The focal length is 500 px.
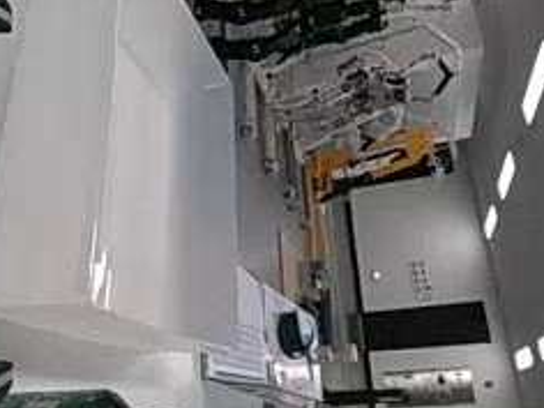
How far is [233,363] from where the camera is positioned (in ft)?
3.33

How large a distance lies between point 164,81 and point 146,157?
0.11 metres

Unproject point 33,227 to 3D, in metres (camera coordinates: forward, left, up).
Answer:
(0.308, 0.151, -0.015)

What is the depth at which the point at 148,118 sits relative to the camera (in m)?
0.58

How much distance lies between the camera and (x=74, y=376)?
1.298 ft

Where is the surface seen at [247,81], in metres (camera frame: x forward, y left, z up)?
(3.980, 0.199, 0.978)

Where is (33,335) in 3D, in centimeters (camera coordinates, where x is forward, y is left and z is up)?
(35.5, 17.4, -9.6)

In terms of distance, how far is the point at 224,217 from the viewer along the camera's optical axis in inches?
22.41

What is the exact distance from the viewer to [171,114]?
633 mm

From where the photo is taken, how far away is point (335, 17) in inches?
115.42

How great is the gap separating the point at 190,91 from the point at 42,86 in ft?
0.96

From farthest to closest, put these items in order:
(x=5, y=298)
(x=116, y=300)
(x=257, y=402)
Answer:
(x=257, y=402) > (x=116, y=300) > (x=5, y=298)

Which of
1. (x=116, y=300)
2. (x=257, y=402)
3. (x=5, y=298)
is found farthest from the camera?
(x=257, y=402)

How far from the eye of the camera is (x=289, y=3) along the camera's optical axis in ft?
9.29

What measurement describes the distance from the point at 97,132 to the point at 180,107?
33.3 centimetres

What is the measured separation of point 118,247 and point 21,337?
5.59 inches

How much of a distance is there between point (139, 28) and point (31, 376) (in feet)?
1.17

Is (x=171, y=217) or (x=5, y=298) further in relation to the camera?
(x=171, y=217)

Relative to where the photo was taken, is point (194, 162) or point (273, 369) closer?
point (194, 162)

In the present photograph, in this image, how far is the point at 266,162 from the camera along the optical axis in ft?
14.05

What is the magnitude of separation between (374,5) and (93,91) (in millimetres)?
2858

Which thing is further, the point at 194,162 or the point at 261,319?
the point at 261,319

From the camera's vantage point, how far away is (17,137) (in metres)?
0.34
